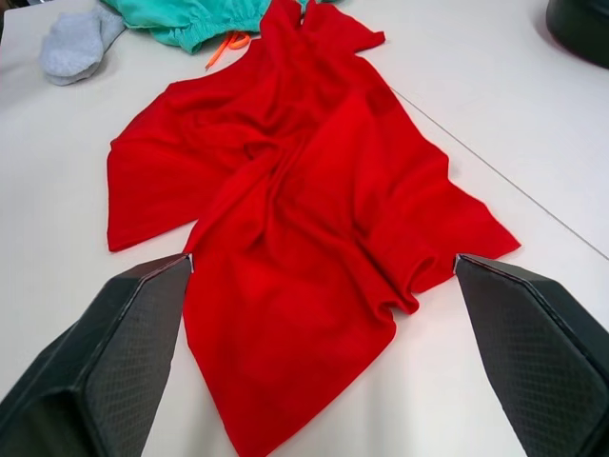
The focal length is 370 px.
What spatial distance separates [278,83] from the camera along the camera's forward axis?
0.343 meters

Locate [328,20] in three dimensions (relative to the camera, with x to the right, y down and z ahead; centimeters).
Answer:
(2.7, -24.1, 43.0)

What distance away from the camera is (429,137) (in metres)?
0.296

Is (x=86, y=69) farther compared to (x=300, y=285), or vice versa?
(x=86, y=69)

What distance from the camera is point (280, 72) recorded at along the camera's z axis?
348mm

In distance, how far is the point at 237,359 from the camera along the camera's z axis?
0.201m

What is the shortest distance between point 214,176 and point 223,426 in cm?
18.2

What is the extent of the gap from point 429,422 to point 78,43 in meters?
0.528

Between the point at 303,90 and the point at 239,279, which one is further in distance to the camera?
the point at 303,90

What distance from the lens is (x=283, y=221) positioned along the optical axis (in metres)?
0.256

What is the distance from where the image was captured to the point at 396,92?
1.125 ft

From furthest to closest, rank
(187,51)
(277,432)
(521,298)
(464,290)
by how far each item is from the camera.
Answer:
(187,51) → (277,432) → (464,290) → (521,298)

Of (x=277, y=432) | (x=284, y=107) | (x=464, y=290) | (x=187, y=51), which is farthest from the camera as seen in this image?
(x=187, y=51)

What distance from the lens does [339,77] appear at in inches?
13.56

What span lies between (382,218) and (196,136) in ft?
0.607

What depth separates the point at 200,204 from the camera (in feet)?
0.922

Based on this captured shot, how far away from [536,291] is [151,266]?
0.080 meters

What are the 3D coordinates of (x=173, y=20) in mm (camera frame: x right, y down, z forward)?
(-160, -251, 447)

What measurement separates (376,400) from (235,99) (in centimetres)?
28.1

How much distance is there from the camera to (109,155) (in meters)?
0.329

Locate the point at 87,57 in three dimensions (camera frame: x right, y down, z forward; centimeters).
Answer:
(-25.2, -19.6, 42.4)

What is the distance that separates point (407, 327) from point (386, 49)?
315 millimetres
